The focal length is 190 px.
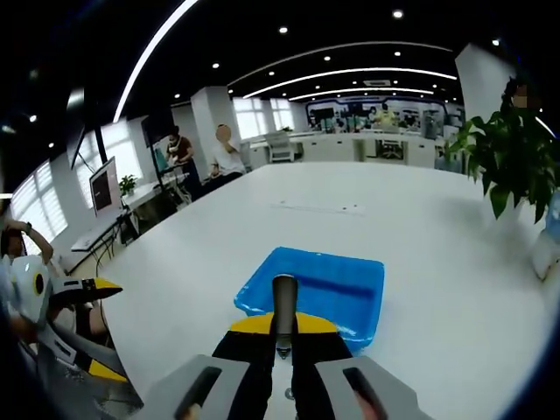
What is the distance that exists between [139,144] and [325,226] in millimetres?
4644

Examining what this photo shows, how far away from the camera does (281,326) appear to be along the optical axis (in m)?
0.091

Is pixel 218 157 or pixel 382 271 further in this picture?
pixel 218 157

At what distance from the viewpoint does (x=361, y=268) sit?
236 millimetres

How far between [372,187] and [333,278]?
45.0cm

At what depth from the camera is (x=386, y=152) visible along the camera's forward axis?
3.967 m

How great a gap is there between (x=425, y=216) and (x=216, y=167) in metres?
2.348

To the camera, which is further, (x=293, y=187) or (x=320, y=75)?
(x=320, y=75)

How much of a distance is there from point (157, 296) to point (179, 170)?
2.342 meters

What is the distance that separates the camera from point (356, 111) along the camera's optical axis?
451.9cm

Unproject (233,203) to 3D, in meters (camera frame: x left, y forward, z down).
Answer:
(0.188, 0.682, -0.073)

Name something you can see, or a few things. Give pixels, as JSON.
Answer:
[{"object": "tweezers", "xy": [283, 301]}]

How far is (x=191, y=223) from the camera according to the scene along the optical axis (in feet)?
1.948

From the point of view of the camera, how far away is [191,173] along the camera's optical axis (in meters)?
2.322

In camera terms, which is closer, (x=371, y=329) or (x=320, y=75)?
(x=371, y=329)

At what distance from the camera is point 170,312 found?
261 millimetres

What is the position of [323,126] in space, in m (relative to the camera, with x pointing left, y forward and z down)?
(-1.225, 4.939, -2.906)

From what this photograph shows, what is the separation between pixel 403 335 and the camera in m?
0.165
